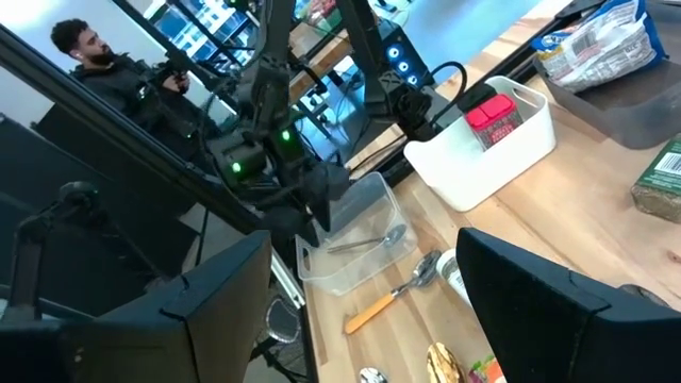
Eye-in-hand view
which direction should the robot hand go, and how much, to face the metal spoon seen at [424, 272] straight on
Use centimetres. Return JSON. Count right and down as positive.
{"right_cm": 11.2, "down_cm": 23.3}
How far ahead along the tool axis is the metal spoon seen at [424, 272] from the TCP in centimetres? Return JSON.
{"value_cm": 32.9}
